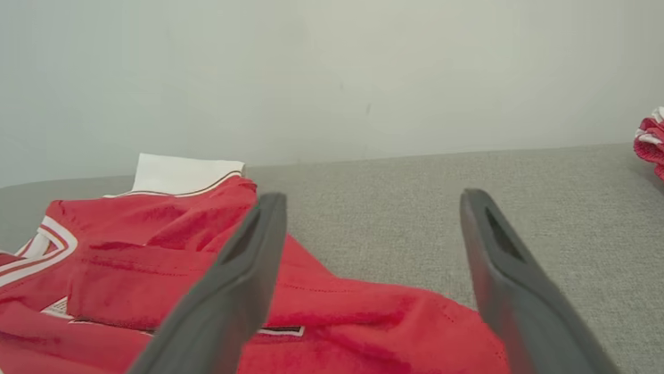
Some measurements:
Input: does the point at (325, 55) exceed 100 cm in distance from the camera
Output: Nope
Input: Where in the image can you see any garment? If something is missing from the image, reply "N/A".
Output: (130, 287)
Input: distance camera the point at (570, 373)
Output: Approx. 6.1 cm
